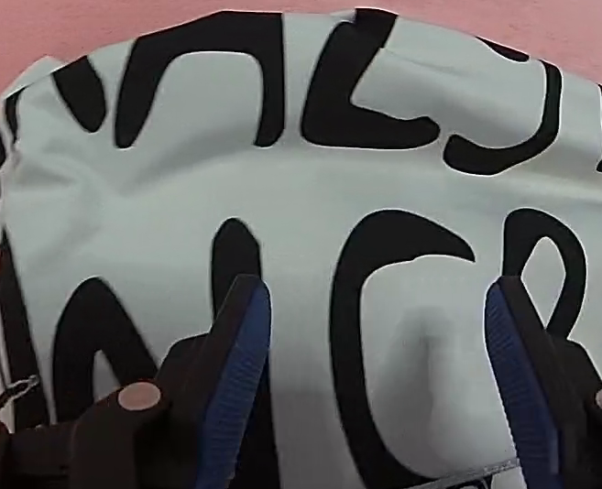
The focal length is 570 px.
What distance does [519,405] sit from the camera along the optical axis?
0.301 feet

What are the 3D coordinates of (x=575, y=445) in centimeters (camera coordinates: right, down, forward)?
(3.7, 3.0, 7.0)

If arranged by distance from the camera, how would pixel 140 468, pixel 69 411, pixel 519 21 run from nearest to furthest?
pixel 140 468 < pixel 69 411 < pixel 519 21

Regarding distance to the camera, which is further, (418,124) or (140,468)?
(418,124)

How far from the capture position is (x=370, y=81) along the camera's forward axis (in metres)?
0.169

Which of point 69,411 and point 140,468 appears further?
point 69,411

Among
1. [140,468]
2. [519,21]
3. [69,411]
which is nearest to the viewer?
[140,468]

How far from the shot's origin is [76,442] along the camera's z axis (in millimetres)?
73

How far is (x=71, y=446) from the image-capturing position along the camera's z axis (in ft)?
0.259

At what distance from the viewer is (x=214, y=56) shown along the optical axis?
16.5cm

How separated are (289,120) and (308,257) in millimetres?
43

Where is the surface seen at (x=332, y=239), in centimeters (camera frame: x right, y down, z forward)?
(0.9, -0.1, 16.5)

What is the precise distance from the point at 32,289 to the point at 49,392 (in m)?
0.031

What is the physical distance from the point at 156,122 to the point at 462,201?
0.326 feet

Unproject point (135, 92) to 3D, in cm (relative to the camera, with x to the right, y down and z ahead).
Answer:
(-5.3, -4.5, 16.5)

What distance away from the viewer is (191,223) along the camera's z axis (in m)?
0.164

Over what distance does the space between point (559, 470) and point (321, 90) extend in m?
0.131

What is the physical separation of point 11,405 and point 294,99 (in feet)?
0.436

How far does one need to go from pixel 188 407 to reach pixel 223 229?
86 millimetres

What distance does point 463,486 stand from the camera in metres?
0.162

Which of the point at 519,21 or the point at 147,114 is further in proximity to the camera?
the point at 519,21

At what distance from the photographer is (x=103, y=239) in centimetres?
16.2

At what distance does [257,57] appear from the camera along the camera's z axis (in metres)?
0.165
